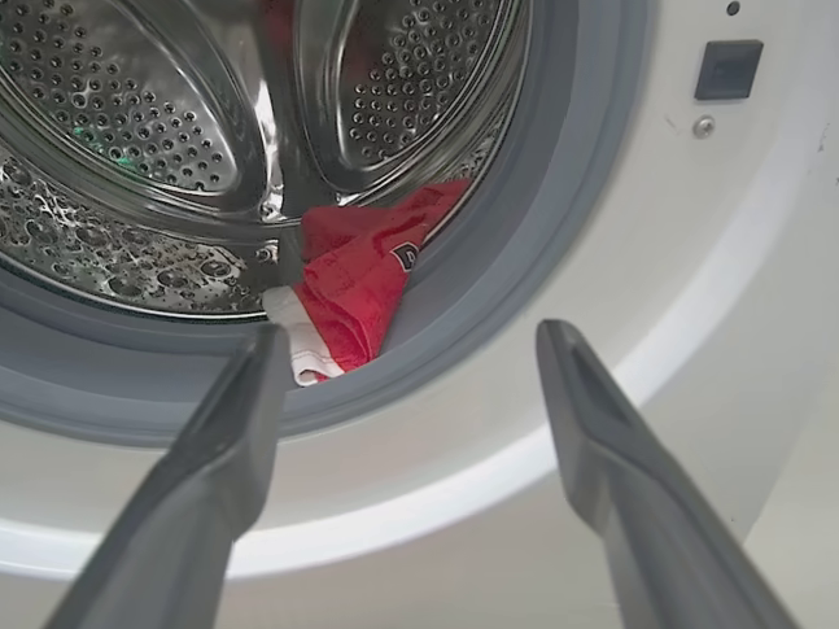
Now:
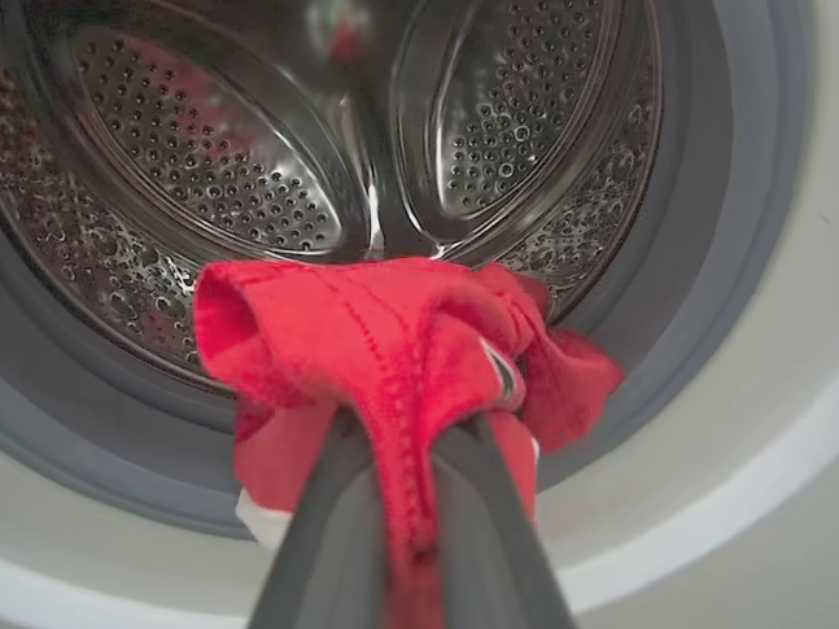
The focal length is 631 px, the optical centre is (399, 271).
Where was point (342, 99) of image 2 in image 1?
[243, 33]
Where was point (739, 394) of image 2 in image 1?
[588, 306]
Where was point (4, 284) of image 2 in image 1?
out of view
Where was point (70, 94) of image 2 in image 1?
out of view
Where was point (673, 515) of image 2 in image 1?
[525, 431]
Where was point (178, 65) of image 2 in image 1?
out of view
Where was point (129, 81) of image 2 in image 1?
out of view
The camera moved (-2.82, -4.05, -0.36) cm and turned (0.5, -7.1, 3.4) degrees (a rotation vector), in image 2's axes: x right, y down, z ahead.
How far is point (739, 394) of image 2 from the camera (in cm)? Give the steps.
Match in image 1: (588, 306)
Lens distortion: small
Corrected for the turn = (588, 306) rotated by (-0.5, 7.1, -3.4) degrees = (679, 299)
Disparity in y = 299 - 394 = -95 px
Pixels from centre = 299 - 271 = 28 px
Depth = (focal length · move down - pixels from centre · move ahead) / disparity = (631 · (-4.05) - 28 · (-0.36)) / (-95) = (-2555.55 - (-10.08)) / (-95) = -2545.47 / (-95) = 26.8 cm
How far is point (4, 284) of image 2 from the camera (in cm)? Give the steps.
Match in image 1: out of view, so can't triangulate
Estimated depth ≈ 26.0 cm
